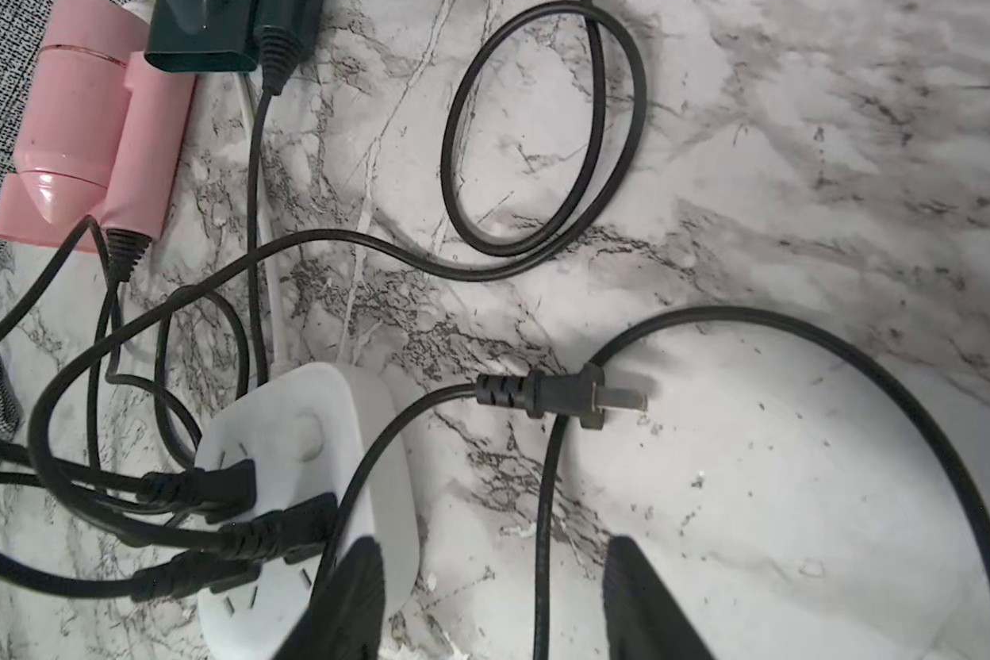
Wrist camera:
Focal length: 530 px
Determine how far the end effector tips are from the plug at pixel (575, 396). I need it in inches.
About 3.6in.
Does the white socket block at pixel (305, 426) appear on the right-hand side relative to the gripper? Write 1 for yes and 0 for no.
0
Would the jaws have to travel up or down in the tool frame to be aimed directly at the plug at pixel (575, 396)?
The gripper should go down.
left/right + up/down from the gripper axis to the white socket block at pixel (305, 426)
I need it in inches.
Move the gripper 3.1in left and 2.3in down.
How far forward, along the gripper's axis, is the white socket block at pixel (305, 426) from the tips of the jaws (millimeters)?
That'd be 102mm.
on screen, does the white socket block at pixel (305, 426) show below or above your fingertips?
The white socket block at pixel (305, 426) appears above the fingertips in the picture.
